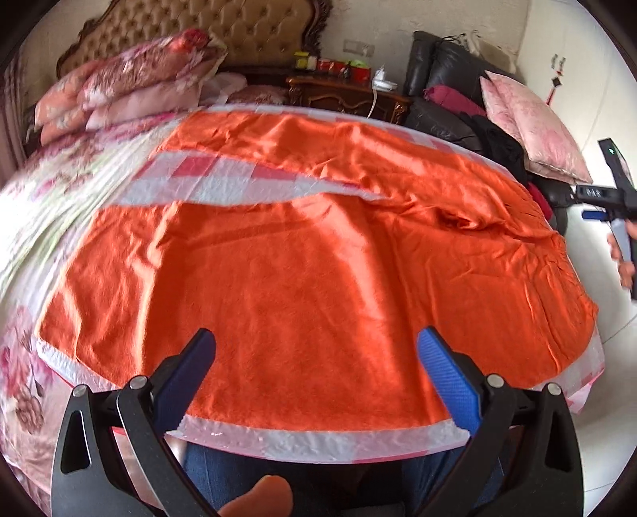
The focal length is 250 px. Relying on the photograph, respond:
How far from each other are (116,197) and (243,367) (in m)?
0.280

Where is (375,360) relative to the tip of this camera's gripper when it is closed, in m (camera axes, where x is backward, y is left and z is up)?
(-0.033, -0.041, -0.036)

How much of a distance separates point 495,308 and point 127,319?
13.41 inches

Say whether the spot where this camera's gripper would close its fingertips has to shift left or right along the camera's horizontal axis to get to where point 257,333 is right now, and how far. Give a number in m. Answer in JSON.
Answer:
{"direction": "left", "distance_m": 0.042}

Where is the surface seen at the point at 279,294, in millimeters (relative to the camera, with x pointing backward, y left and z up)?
(-188, 30, -26)

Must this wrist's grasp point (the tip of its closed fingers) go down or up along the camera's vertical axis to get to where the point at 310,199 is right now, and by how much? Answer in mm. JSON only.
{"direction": "up", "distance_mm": 96}

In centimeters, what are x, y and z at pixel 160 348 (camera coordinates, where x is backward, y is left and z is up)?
(-14.5, 11.4, -6.3)

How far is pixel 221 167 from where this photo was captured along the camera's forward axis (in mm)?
290

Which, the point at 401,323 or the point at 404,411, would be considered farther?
the point at 401,323

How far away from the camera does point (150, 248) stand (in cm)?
19.4

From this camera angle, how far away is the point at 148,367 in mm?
133

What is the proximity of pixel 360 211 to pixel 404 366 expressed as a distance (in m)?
0.152

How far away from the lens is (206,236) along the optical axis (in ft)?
0.693

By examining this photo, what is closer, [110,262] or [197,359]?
[197,359]

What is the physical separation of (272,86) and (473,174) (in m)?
1.181

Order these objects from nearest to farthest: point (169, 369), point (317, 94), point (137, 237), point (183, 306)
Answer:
point (169, 369)
point (183, 306)
point (137, 237)
point (317, 94)

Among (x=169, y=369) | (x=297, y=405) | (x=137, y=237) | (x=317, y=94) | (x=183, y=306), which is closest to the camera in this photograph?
(x=169, y=369)

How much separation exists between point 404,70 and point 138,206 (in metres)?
1.546

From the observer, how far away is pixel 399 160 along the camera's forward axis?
1.119ft

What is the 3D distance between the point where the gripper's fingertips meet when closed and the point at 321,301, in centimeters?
5.9

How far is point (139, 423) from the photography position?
0.044 meters

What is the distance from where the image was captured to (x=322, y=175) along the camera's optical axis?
294mm

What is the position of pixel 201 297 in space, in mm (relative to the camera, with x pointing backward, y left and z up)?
(-176, 91, -28)

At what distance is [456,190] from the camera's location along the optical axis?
29.7cm

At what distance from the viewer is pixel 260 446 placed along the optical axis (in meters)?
0.121

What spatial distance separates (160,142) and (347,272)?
2.336 ft
